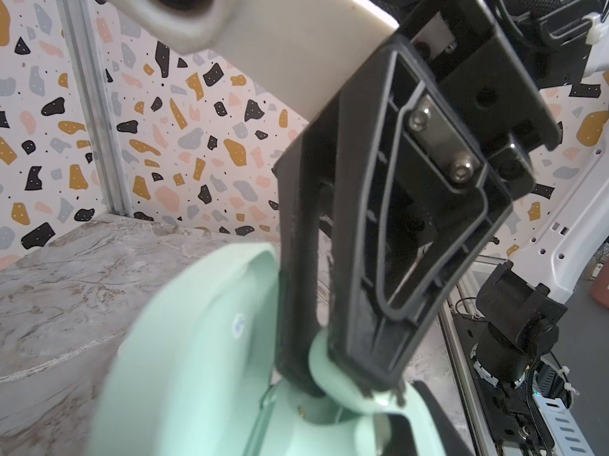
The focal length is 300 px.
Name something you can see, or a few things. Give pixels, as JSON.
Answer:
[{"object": "earbud", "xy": [331, 368]}]

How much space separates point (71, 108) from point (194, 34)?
2.307ft

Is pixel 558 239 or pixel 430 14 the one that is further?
pixel 558 239

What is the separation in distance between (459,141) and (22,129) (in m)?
0.716

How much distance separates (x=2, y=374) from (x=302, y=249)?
47.3 centimetres

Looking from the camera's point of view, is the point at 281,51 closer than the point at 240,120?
Yes

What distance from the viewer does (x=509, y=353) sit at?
1.159 ft

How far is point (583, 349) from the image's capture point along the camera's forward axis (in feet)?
1.422

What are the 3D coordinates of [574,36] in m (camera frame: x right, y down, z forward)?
(0.152, -0.101, 0.151)

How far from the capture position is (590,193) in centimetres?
29.2

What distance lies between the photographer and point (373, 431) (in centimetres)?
6.1

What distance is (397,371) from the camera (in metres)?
0.062

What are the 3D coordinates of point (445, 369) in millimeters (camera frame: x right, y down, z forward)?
(199, 187, 401)

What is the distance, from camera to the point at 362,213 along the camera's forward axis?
0.228 feet

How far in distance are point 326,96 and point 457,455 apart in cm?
11.7

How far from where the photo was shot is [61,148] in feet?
2.106

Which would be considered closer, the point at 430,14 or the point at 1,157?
the point at 430,14

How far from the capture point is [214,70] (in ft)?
2.065
